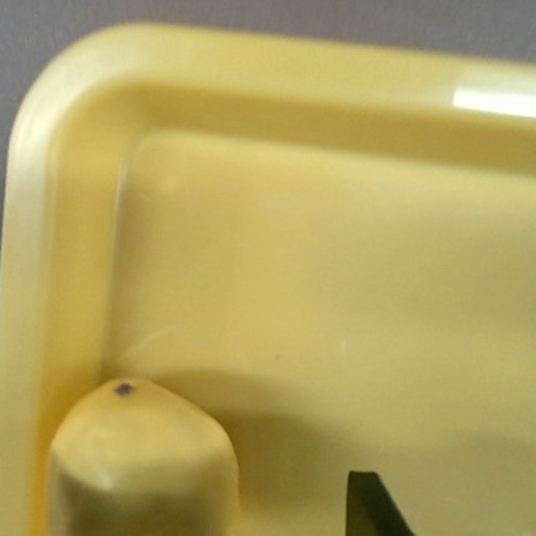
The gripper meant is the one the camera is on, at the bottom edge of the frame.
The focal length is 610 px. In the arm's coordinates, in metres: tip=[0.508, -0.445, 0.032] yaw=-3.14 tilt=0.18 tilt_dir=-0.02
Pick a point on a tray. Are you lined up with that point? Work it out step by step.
Tray: at (416, 268)
Going straight down, the gripper lands at: (168, 510)
Offset right in the picture ≈ 0.070 m
Offset up in the picture ≈ 0.062 m
Picture right, in the arm's axes = (cos(yaw), sin(yaw)) = (cos(-3.14), sin(-3.14)) = (-1.000, -0.002)
Picture up, in the arm's axes = (-sin(yaw), cos(yaw)) = (0.002, -1.000)
Move = offset right * picture right + offset up * picture up = 0.070 * (-1.000, -0.002) + 0.062 * (0.002, -1.000) = (-0.070, -0.062) m
Goal = tip + move = (0.508, -0.445) + (-0.070, -0.062) = (0.438, -0.507) m
Length of the move = sqrt((-0.070)^2 + (-0.062)^2) = 0.094 m
Lined up (within 0.02 m)? 0.094 >= 0.02, so no
